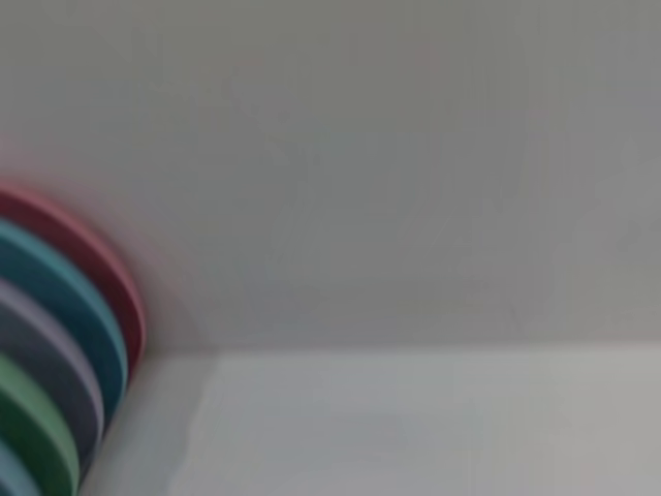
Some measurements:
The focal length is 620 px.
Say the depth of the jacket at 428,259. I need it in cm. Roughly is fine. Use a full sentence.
I can't tell, because I don't see any jacket.
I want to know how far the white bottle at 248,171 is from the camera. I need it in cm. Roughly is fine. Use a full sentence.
I can't spot any white bottle.
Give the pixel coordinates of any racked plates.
62,341
